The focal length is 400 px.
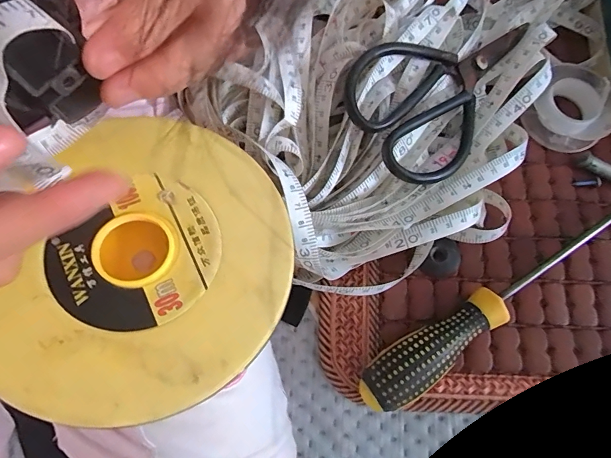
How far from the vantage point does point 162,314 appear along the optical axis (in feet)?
0.612

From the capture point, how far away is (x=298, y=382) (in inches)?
10.16

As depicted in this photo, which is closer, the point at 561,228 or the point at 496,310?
the point at 496,310

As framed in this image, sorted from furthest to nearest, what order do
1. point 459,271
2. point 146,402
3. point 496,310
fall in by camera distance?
1. point 459,271
2. point 496,310
3. point 146,402

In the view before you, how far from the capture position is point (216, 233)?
0.203 metres

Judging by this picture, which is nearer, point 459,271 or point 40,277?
point 40,277

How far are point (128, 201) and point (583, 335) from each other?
28.2 cm

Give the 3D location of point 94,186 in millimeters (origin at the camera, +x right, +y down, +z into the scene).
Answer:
(-62, -13, 121)

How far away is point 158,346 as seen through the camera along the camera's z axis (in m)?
0.181

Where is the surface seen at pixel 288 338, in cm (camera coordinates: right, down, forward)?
(-1.1, 7.4, 27.0)

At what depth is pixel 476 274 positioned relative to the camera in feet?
0.871

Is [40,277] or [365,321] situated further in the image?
[365,321]

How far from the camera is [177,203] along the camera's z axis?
207mm

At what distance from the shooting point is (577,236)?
10.31 inches

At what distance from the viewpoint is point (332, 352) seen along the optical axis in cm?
25.6

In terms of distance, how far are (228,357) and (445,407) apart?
0.147m

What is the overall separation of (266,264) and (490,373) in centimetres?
16.1

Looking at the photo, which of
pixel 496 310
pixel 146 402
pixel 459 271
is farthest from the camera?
pixel 459 271

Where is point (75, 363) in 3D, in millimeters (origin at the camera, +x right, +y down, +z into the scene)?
(-97, 56, 174)

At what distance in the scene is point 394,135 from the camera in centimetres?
24.8

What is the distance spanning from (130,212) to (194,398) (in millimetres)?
94

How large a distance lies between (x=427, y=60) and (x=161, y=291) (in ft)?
0.757
